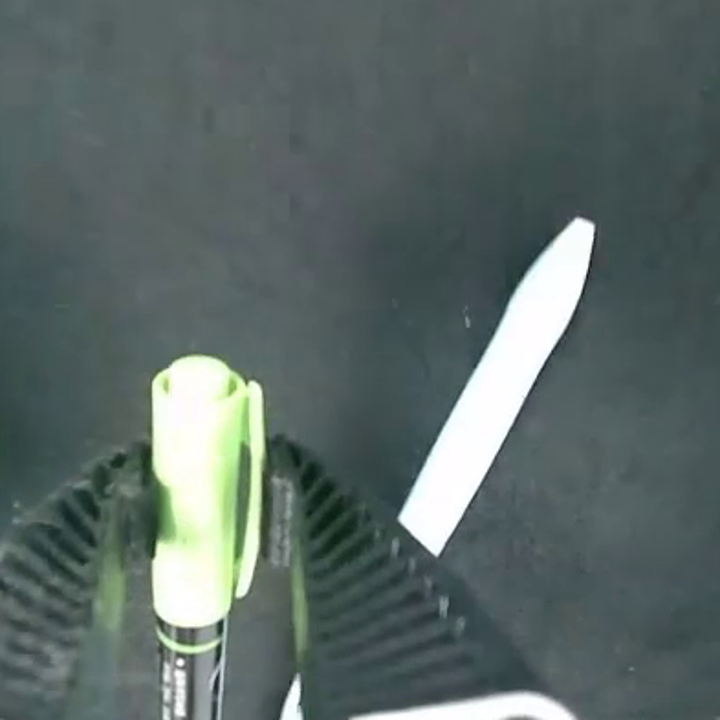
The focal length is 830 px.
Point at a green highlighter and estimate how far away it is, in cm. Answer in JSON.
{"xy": [209, 413], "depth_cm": 11.3}
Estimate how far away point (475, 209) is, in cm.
16.3
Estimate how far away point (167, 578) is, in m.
0.127
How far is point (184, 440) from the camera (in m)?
0.116
